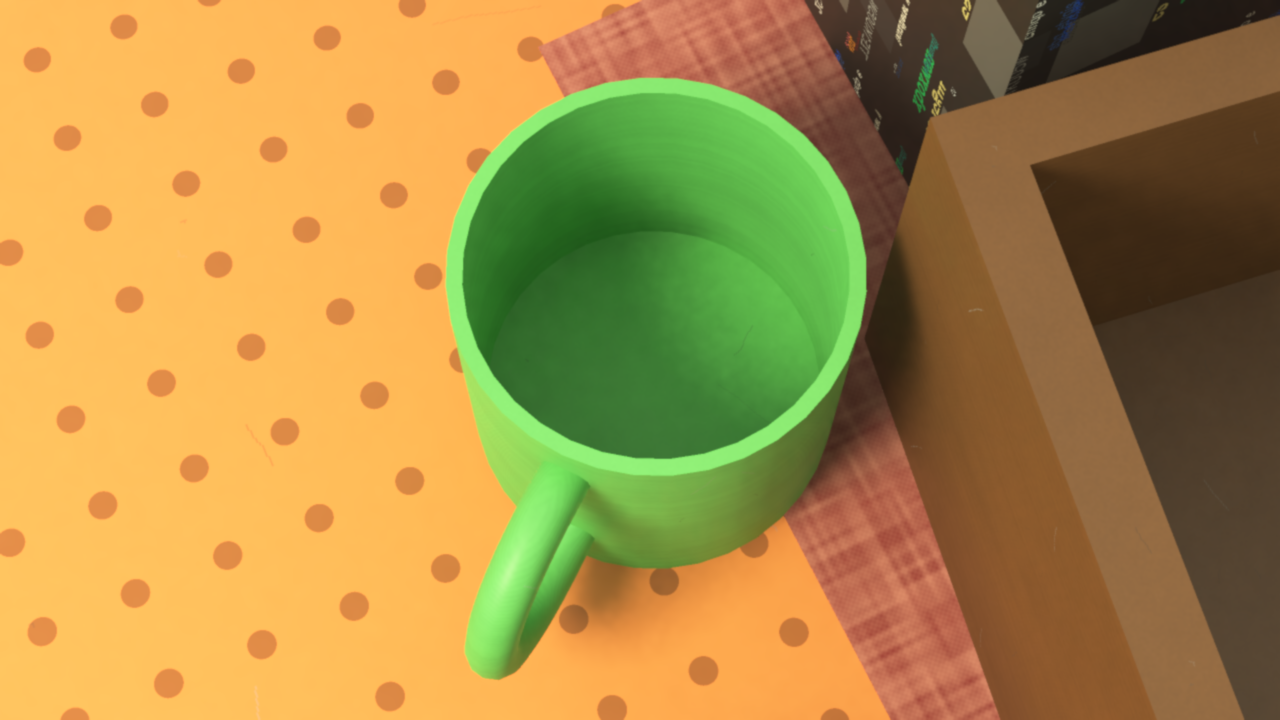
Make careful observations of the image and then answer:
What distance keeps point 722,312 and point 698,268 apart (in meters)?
0.01

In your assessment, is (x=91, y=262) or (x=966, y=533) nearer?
(x=966, y=533)

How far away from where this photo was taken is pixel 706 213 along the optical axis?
49.1cm

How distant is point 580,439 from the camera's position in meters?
0.49

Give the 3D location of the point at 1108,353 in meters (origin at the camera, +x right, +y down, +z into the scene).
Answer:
(0.099, -0.001, 0.500)

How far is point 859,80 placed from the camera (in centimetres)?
51.3

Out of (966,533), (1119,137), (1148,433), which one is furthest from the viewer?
(1148,433)

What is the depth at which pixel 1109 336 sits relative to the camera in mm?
501

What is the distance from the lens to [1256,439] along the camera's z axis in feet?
1.62

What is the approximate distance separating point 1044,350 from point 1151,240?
85 millimetres

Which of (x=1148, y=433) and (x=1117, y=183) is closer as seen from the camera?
(x=1117, y=183)

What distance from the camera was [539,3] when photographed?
52.7cm

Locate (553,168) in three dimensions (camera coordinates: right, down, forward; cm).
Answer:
(-1.7, -3.7, 45.6)

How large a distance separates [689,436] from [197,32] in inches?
5.64

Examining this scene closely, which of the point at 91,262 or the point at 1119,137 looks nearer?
the point at 1119,137

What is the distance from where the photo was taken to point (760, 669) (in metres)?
0.48

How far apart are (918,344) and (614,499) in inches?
2.61

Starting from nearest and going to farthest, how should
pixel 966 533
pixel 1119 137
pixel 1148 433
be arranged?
pixel 1119 137 → pixel 966 533 → pixel 1148 433

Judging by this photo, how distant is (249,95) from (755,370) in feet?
0.42

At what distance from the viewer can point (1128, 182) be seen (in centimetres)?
41.3

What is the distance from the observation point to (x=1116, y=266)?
0.46 meters

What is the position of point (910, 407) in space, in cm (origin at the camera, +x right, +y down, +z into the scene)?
(5.4, 1.0, 47.7)

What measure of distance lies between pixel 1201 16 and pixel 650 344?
0.435 ft
